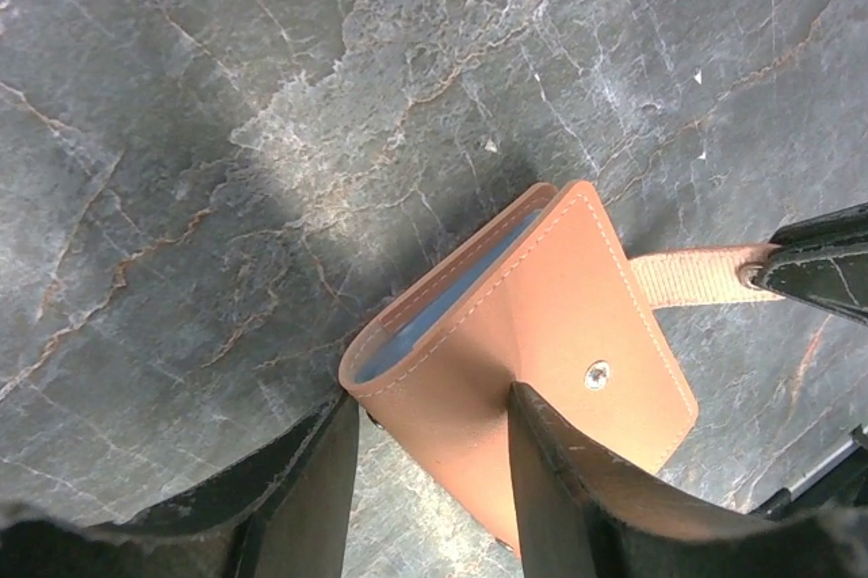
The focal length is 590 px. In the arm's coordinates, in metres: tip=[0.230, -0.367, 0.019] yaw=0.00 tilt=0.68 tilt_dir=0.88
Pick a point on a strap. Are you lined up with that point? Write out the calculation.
Strap: at (688, 276)
Going straight down, the gripper lands at: (429, 398)
Gap right in the picture ≈ 0.079 m
Gap up in the picture ≈ 0.024 m
Picture right, in the arm's axes = (cos(yaw), sin(yaw)) = (cos(0.00), sin(0.00)) = (1.000, 0.000)
Picture up, in the arm's axes = (-sin(yaw), cos(yaw)) = (0.000, 1.000)
Move = gap right * picture right + gap up * picture up = 0.079 * (1.000, 0.000) + 0.024 * (0.000, 1.000) = (0.079, 0.024) m
New position = tip + move = (0.230, -0.367) + (0.079, 0.024) = (0.309, -0.343) m
Distance to move = sqrt(0.079^2 + 0.024^2) = 0.083 m
Lined up (within 0.02 m)? 0.083 >= 0.02, so no
